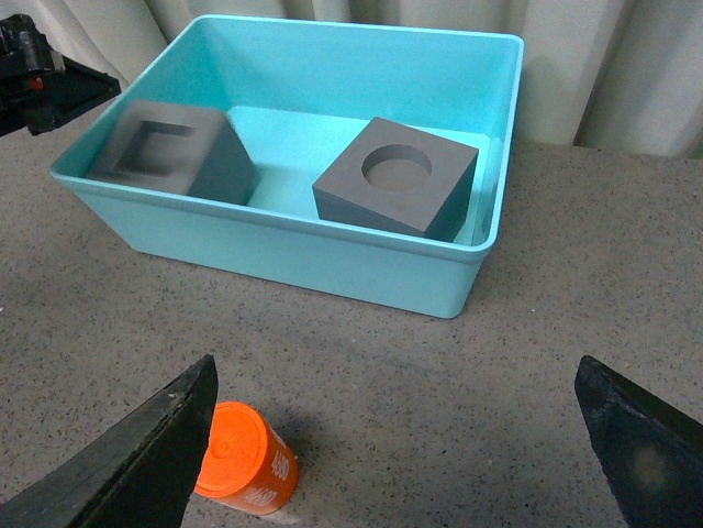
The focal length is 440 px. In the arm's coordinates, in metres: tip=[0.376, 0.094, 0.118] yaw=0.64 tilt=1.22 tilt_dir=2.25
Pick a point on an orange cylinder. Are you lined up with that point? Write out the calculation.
Orange cylinder: pixel (245, 473)
Where the gripper would land if lowered vertically: (401, 527)
Error right in the picture ~ -0.071 m
Error up in the picture ~ 0.010 m
Picture right, in the arm's axes = (cos(yaw), sin(yaw)) = (cos(0.64), sin(0.64)) = (0.802, 0.597)
Picture up, in the arm's axes = (-sin(yaw), cos(yaw)) = (-0.597, 0.802)
Move = error right * picture right + error up * picture up = -0.071 * (0.802, 0.597) + 0.010 * (-0.597, 0.802) = (-0.063, -0.034) m
Goal = tip + move = (0.376, 0.094) + (-0.063, -0.034) = (0.313, 0.060) m
Distance to move = sqrt((-0.063)**2 + (-0.034)**2) = 0.072 m
Lined up (within 0.02 m)? 0.072 >= 0.02, so no
